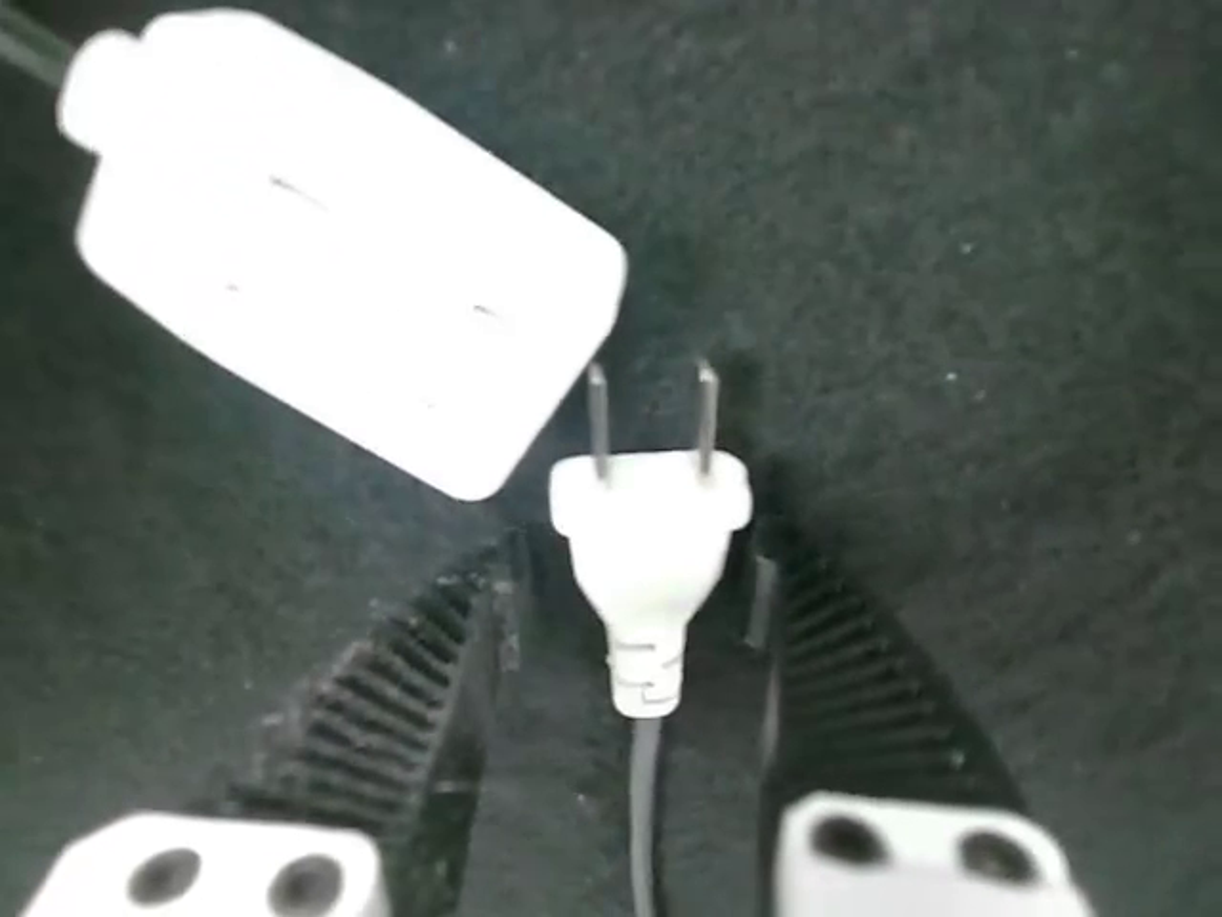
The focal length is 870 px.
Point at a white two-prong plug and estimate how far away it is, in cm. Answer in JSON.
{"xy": [646, 520], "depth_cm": 10.4}
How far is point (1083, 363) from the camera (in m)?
0.104
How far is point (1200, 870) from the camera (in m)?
0.145
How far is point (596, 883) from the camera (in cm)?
15.3
